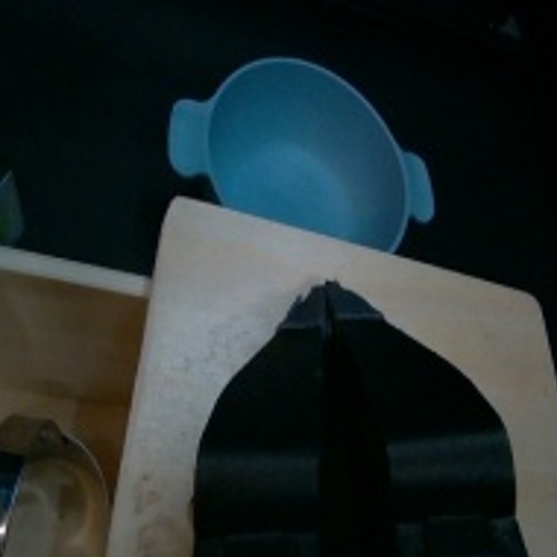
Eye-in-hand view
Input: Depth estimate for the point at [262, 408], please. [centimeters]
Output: Estimated at 8.2 centimeters.
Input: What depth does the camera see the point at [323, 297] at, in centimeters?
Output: Roughly 13.0 centimeters.
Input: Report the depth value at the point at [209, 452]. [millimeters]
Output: 74 millimeters, roughly.
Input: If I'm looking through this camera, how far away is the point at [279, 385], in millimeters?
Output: Estimated at 89 millimeters.
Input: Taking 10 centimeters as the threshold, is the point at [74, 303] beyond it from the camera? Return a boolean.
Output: true
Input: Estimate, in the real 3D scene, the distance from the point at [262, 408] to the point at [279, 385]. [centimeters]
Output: Roughly 0.8 centimeters.
